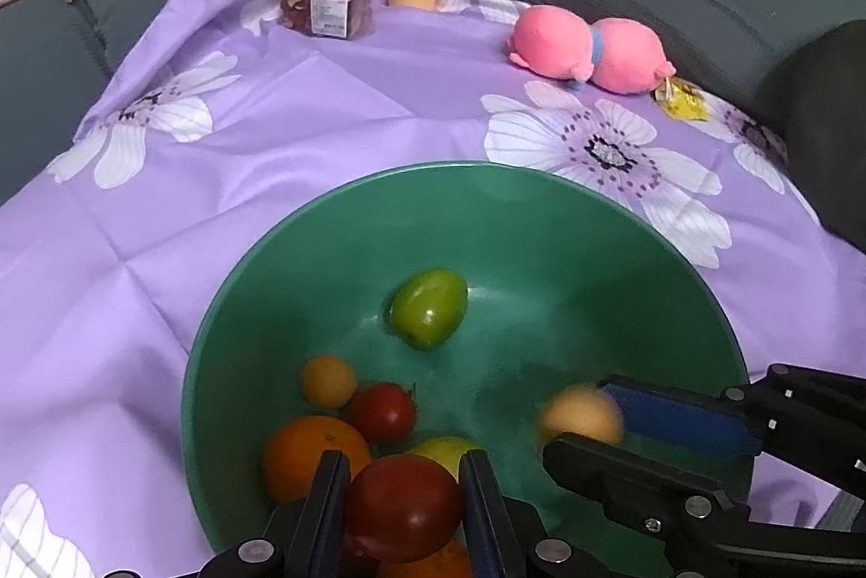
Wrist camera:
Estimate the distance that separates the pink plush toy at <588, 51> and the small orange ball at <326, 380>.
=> ~417 mm
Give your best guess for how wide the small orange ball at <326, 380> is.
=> Best guess: 27 mm.
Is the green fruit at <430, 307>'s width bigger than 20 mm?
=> Yes.
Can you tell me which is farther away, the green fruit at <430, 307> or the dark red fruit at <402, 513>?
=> I think the green fruit.
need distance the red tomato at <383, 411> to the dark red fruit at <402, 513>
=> Approximately 96 mm.
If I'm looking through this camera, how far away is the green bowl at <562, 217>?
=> Maybe 199 mm.
